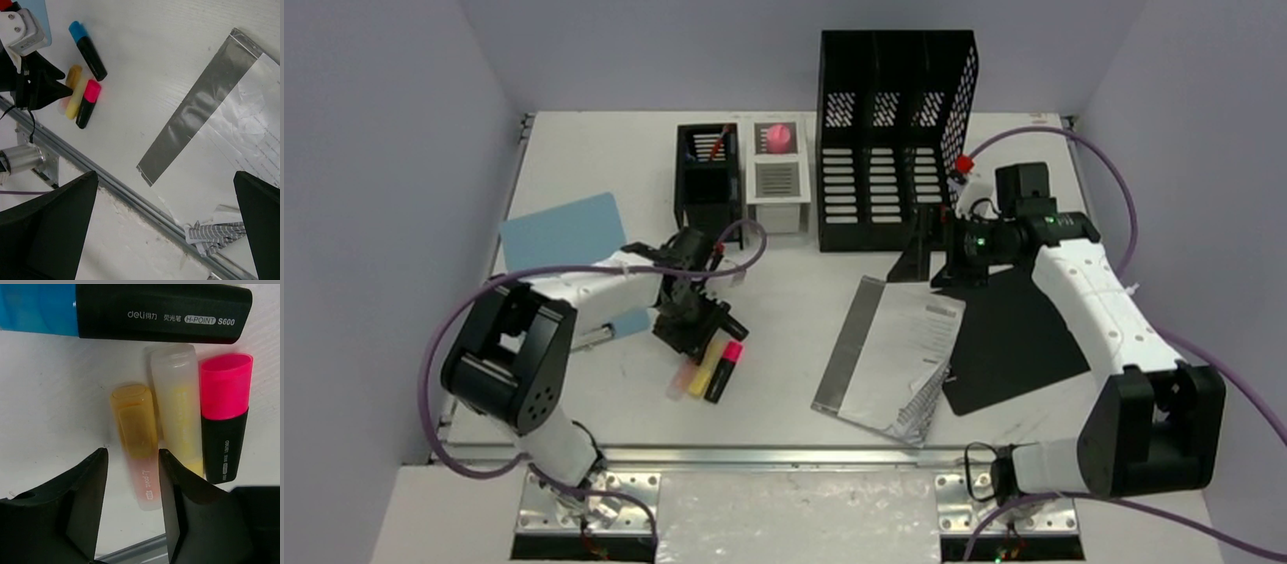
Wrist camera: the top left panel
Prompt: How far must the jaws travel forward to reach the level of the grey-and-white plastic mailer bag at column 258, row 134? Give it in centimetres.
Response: 8.9 centimetres.

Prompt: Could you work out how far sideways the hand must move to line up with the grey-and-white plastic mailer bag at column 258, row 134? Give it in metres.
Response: 0.101 metres right.

